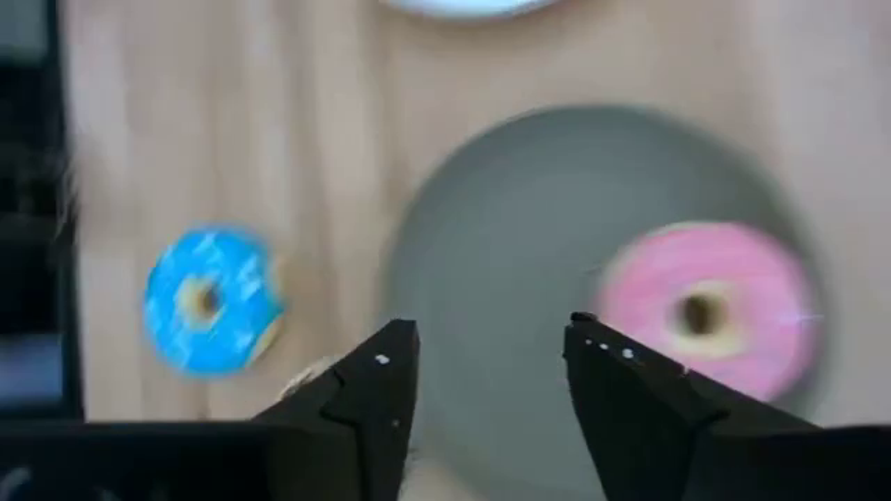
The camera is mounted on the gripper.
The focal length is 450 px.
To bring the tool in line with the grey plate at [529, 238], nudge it right.
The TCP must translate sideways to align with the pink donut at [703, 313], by 9.6 cm to the right.
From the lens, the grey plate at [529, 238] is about 22.8 cm away.
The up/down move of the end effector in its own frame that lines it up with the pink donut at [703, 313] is 3.4 cm down.
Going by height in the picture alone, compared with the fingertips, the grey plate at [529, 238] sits higher.
